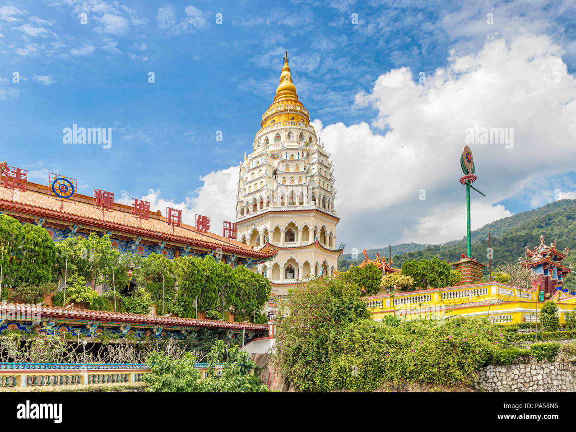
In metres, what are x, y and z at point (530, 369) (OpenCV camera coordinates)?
(7.86, 4.97, 17.46)

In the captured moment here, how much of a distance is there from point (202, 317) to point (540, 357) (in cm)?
1556

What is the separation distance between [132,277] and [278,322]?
7229mm

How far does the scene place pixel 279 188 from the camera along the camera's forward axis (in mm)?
51374

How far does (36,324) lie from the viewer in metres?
20.1

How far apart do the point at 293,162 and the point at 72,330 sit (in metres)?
33.5

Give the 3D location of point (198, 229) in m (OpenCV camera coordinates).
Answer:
(-5.58, 0.87, 33.71)

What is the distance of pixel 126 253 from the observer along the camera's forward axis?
2604 cm

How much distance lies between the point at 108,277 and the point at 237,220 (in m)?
30.1

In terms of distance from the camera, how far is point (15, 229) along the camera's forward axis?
20569 millimetres

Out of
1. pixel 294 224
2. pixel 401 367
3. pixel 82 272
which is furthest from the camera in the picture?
pixel 294 224

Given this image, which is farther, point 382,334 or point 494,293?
point 494,293

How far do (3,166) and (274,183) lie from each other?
29.4 meters

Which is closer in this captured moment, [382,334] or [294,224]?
[382,334]

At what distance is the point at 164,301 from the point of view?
25.7 meters

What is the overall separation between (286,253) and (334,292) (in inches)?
1025

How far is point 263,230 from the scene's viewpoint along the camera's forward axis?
50998 mm

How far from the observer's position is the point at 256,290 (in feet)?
99.3

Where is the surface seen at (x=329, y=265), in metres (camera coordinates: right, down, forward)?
(3.97, 4.73, 51.28)

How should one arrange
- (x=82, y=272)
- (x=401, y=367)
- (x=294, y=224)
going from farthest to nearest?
(x=294, y=224)
(x=82, y=272)
(x=401, y=367)

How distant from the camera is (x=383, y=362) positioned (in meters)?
19.9

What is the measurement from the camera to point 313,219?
1986 inches

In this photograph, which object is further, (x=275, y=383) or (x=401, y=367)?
(x=275, y=383)
